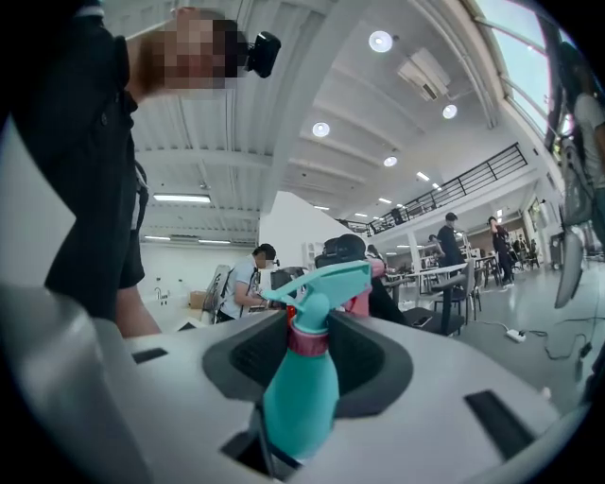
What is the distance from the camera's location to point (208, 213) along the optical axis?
3396 millimetres

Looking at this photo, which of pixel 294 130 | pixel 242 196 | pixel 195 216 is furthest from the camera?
pixel 195 216

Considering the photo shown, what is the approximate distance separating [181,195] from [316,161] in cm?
514.0

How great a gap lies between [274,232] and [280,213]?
24.18 inches

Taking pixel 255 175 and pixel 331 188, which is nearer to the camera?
pixel 255 175

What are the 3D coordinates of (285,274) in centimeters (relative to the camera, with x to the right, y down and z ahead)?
(-42.0, 62.4, 266.1)

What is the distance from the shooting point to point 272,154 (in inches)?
74.86

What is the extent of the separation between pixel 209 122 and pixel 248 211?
2.458 metres

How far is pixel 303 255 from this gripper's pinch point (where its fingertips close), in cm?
387.1

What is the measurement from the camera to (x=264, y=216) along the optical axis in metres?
3.370

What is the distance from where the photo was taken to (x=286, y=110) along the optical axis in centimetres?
118.3

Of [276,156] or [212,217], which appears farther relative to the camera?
[212,217]

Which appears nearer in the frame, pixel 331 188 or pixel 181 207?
pixel 181 207

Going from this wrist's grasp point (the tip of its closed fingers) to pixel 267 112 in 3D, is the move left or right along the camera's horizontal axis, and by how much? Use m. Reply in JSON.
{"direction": "left", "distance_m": 0.444}

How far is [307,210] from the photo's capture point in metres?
4.565

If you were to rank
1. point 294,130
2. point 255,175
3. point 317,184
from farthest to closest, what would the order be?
point 317,184 → point 255,175 → point 294,130

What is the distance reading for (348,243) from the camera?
82.1 cm

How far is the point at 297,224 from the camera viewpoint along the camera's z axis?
4.057 m

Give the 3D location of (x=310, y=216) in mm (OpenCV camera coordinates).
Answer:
(80, -828, 4528)

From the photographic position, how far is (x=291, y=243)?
12.288 feet

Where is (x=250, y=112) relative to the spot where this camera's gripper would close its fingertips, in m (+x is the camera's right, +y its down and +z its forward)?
(-0.638, -1.512, 1.123)

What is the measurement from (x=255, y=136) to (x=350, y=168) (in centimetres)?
556.6

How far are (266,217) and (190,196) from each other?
5.628 feet

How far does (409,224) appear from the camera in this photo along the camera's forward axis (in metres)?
4.939

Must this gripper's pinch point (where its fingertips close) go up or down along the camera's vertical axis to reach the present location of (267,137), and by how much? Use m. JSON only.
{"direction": "up", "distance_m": 1.425}

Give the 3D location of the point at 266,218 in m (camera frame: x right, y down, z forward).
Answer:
(-1.023, -0.562, 3.386)

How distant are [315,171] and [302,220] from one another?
3.223 meters
